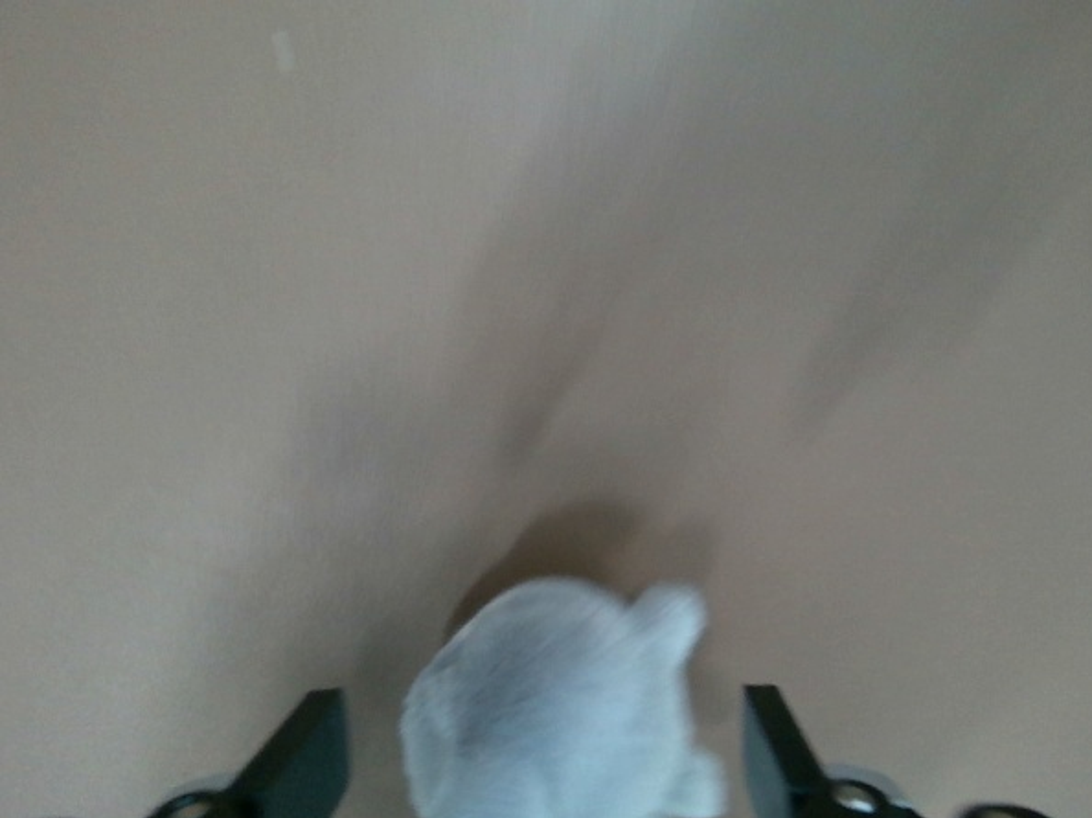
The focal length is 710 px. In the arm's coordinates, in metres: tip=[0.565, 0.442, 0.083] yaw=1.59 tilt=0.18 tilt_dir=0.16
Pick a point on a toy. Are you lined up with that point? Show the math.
Toy: at (554, 727)
Going straight down, the gripper lands at: (546, 681)
Offset right in the picture ≈ 0.002 m
Offset up in the picture ≈ -0.009 m
Picture right, in the arm's axes = (cos(yaw), sin(yaw)) = (cos(1.59), sin(1.59)) = (-0.019, 1.000)
Picture up, in the arm's axes = (-sin(yaw), cos(yaw)) = (-1.000, -0.019)
Move = offset right * picture right + offset up * picture up = 0.002 * (-0.019, 1.000) + (-0.009) * (-1.000, -0.019) = (0.009, 0.002) m
New position = tip + move = (0.565, 0.442) + (0.009, 0.002) = (0.574, 0.444) m
Distance to move = sqrt(0.009^2 + 0.002^2) = 0.009 m
Lined up (within 0.02 m)? 0.009 < 0.02, so yes
